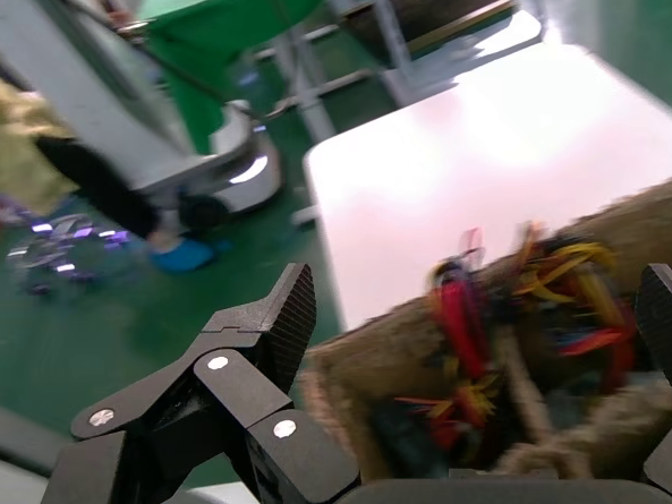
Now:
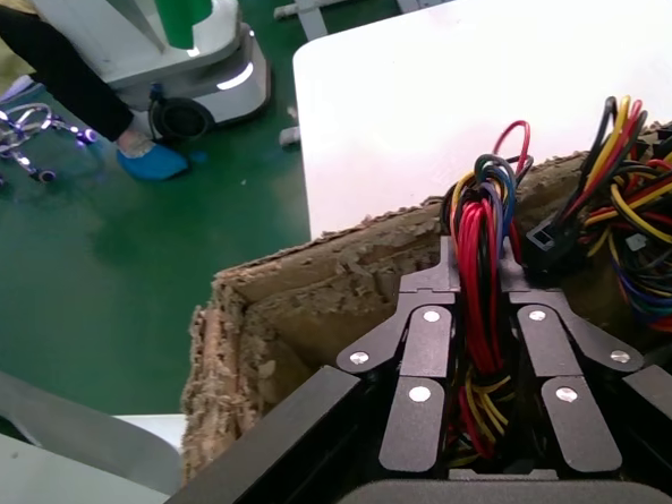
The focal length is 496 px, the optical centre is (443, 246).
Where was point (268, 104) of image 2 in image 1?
[280, 190]
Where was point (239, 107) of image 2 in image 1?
[255, 195]
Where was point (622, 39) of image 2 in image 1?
[581, 115]
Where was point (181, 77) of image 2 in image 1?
[202, 176]
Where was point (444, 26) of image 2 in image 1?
[432, 119]
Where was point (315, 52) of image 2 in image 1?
[327, 153]
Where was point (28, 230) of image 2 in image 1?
[71, 330]
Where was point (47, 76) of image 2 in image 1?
[91, 191]
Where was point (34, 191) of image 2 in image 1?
[72, 294]
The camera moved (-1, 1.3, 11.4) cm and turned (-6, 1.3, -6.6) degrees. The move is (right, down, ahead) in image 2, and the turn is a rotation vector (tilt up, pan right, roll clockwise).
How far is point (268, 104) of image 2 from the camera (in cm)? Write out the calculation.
Same point in image 1: (280, 190)
Lens distortion: small
With the camera's turn undone = (280, 190) rotated by (6, -1.3, 6.6) degrees = (275, 116)
Disparity in y = 116 - 104 = 12 px
Pixels from centre = 116 - 246 = -130 px
Depth = (focal length * move down - pixels from centre * move ahead) / disparity = (496 * 1.3 - (-130) * 11.4) / 12 = (644.8 - (-1482)) / 12 = 2126.8 / 12 = 177.2 cm
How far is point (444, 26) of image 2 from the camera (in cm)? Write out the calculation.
Same point in image 1: (432, 119)
Lens distortion: small
With the camera's turn undone = (432, 119) rotated by (6, -1.3, 6.6) degrees = (438, 61)
Disparity in y = 61 - 26 = 35 px
Pixels from centre = 61 - 246 = -185 px
Depth = (focal length * move down - pixels from centre * move ahead) / disparity = (496 * 1.3 - (-185) * 11.4) / 35 = (644.8 - (-2109)) / 35 = 2753.8 / 35 = 78.7 cm
